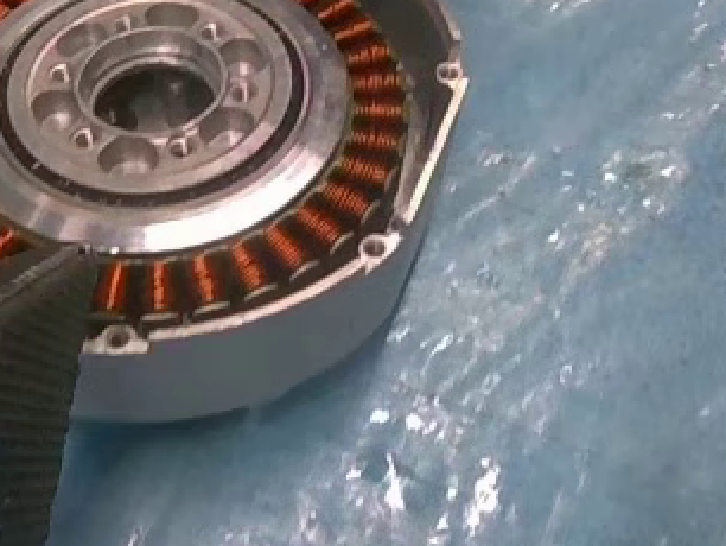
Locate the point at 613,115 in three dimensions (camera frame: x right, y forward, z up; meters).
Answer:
(0.048, 0.179, 0.030)

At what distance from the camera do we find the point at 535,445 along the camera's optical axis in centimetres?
14.2

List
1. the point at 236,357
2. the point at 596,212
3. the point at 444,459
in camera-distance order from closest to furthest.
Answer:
1. the point at 236,357
2. the point at 444,459
3. the point at 596,212

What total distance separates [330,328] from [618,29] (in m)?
0.107

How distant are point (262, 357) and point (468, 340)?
0.042m

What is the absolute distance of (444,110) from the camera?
0.443 feet

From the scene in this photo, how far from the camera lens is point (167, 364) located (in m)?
0.114

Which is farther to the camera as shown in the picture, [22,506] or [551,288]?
[551,288]

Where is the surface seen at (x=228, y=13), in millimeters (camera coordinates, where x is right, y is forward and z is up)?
(-21, 145, 41)

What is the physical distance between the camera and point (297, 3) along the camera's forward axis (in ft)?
0.491

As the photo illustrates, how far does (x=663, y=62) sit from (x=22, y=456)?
0.152 metres

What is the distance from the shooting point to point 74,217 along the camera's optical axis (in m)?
0.124

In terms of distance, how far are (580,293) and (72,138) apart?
8.5cm

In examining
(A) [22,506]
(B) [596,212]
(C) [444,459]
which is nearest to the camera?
(A) [22,506]

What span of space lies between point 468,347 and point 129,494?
0.056 metres

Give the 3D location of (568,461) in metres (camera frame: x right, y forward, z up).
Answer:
(0.030, 0.141, -0.028)

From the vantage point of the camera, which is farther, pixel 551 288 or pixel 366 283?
pixel 551 288

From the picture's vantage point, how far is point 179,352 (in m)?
0.113

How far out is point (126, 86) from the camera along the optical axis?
0.478 feet

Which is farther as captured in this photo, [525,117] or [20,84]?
[525,117]

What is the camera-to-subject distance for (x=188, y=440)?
0.451 feet

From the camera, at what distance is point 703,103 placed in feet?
0.601
